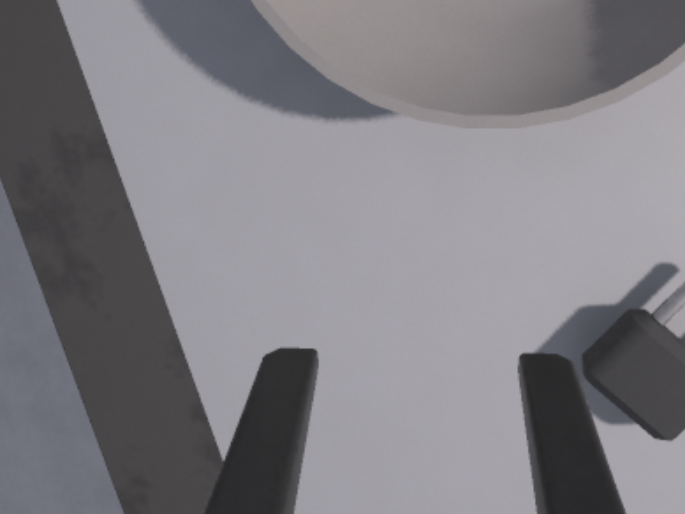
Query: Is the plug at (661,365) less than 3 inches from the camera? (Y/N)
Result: N
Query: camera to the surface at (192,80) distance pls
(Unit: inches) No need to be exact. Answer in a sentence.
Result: From the lens, the surface at (192,80) is about 8 inches away.
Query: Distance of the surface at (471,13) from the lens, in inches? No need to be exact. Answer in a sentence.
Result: The z-distance from the camera to the surface at (471,13) is 7 inches.
